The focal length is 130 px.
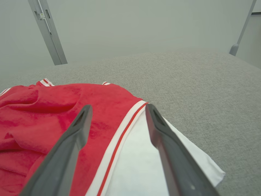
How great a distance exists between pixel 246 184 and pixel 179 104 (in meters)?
0.122

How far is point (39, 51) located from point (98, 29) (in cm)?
32.5

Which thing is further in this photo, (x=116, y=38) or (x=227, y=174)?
(x=116, y=38)

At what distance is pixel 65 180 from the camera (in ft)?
0.191

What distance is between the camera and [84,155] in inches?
6.22

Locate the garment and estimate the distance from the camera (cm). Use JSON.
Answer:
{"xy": [35, 123], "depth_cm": 18.4}

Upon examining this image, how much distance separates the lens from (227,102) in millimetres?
238

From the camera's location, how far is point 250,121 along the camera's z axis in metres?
0.209

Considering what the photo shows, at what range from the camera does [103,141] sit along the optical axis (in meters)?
0.173

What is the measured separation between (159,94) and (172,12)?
580 millimetres

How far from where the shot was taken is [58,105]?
0.643 feet

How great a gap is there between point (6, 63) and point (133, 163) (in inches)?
33.54

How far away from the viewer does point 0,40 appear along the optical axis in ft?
1.835

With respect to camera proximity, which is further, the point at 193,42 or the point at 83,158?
the point at 193,42

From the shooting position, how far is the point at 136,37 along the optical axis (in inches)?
26.93

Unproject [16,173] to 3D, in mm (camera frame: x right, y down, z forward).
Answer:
(-134, 89, 139)

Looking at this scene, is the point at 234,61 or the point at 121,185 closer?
the point at 121,185

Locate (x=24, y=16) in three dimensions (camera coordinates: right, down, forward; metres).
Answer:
(-0.470, -0.367, 0.527)
